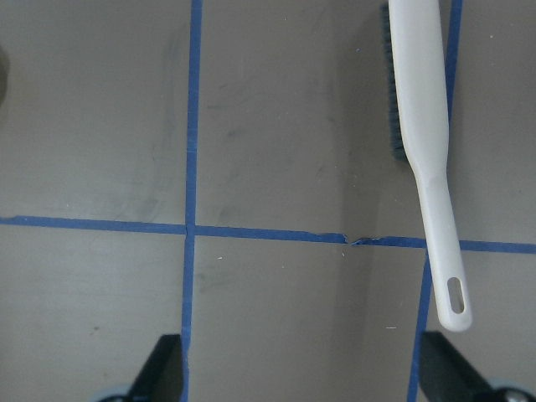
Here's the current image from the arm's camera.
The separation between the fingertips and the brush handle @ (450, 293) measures 0.19 metres.
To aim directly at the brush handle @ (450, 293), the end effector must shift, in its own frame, down.
